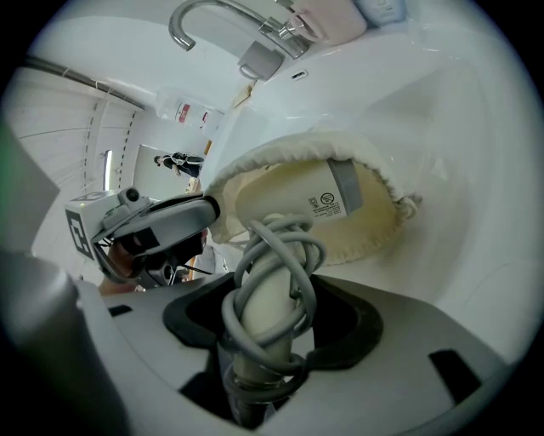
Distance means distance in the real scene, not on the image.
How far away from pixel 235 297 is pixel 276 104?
47.9 cm

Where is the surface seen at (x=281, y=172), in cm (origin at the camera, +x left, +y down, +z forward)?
(-1.0, -3.3, 9.9)

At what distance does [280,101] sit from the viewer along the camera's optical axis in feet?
1.03

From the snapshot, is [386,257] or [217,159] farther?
[217,159]

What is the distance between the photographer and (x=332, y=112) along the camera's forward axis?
0.24m

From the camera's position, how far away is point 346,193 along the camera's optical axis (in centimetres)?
9.3

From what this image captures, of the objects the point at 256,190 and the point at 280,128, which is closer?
the point at 256,190

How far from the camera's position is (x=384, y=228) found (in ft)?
0.48

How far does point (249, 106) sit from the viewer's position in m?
0.41

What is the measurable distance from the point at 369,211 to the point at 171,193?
5.13 metres

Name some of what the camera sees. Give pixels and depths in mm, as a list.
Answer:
- dryer (289, 192): 100 mm

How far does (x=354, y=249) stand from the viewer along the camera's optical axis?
170 millimetres

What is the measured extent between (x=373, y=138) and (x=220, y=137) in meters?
0.58

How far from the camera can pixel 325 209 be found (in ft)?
0.33

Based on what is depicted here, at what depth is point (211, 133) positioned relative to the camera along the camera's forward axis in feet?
4.01

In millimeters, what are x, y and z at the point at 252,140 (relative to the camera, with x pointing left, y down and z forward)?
(67, -294, 470)

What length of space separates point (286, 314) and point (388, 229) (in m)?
0.18

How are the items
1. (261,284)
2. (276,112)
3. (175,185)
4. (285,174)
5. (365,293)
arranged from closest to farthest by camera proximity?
(365,293) < (261,284) < (285,174) < (276,112) < (175,185)
